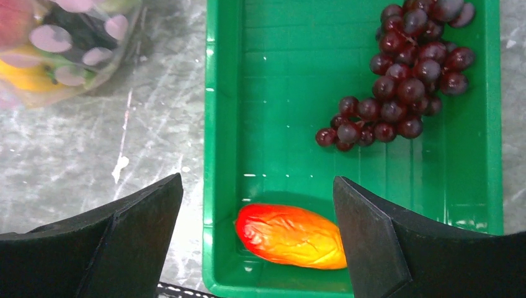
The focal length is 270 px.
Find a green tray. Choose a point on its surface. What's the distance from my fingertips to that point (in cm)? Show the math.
Where the fingertips would meet: at (257, 181), depth ~ 14.9 cm
Green tray: at (291, 48), depth ~ 29.5 cm
Forward = object depth - fingertip depth = 29.5 - 14.9 = 14.6 cm
Right of the fingertips ~ 3.1 cm
Down from the fingertips ~ -12.8 cm
Distance = sqrt(forward**2 + right**2 + down**2) = sqrt(14.6**2 + 3.1**2 + (-12.8)**2) = 19.7 cm
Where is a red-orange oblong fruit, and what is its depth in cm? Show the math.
Position in the image: (285, 234)
Opposite edges: (288, 264), (295, 207)
Size in pixels = sqrt((295 - 288)**2 + (264 - 207)**2) = 57 px
Actual size ~ 5.3 cm
Depth = focal length * actual size / size in pixels = 270 * 5.3 / 57 = 25.1 cm
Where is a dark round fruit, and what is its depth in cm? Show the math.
Position in the image: (453, 81)
Opposite edges: (454, 72), (454, 95)
Size in pixels = 95 - 72 = 23 px
Actual size ~ 1.9 cm
Depth = focal length * actual size / size in pixels = 270 * 1.9 / 23 = 22.3 cm
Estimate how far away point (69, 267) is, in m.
0.065
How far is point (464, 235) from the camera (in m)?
0.068
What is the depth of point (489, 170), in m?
0.213
